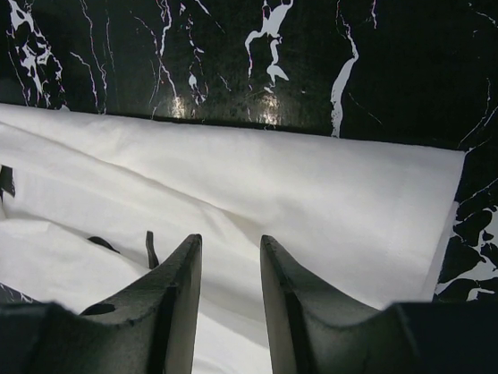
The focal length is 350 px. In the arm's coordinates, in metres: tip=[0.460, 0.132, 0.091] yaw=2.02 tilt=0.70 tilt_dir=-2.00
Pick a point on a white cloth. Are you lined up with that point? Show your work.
White cloth: pixel (358, 209)
Where the gripper would land if lowered vertically: (292, 188)
Gap right in the image ≈ 0.039 m
Gap up in the image ≈ -0.007 m
Image right, in the arm's axes = (cos(yaw), sin(yaw)) = (cos(2.02), sin(2.02)) = (-0.434, 0.901)
Image up, in the arm's axes = (-sin(yaw), cos(yaw)) = (-0.901, -0.434)
Move = gap right × image right + gap up × image up = 0.039 × (-0.434, 0.901) + (-0.007) × (-0.901, -0.434) = (-0.011, 0.038) m
Target = tip + move = (0.460, 0.132) + (-0.011, 0.038) = (0.449, 0.170) m
Distance to move = √((-0.011)² + 0.038²) = 0.040 m
Lined up (within 0.02 m)? 0.040 ≥ 0.02, so no
